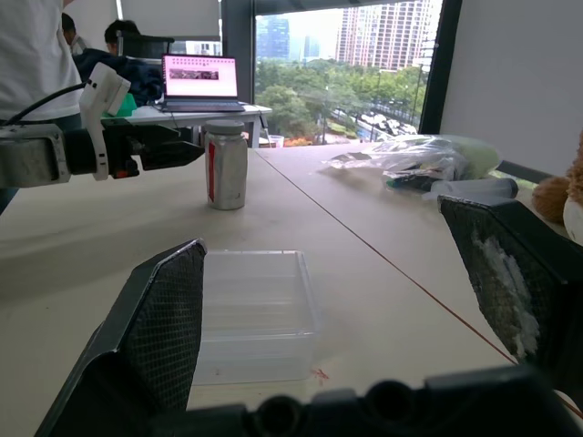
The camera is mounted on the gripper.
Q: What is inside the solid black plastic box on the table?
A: The box is clear, not black, and looks empty.
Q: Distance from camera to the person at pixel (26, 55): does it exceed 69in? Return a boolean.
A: false
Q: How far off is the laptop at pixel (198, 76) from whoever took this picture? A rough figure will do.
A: about 58in
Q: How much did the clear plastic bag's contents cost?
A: The photo can't show what the bag's contents cost.
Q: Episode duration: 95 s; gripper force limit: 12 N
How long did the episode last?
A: 95 s
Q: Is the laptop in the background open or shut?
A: The laptop is open with its screen lit.
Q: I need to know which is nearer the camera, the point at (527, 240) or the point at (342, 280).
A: the point at (527, 240)
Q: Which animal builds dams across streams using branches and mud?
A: Beavers build dams from branches and mud.
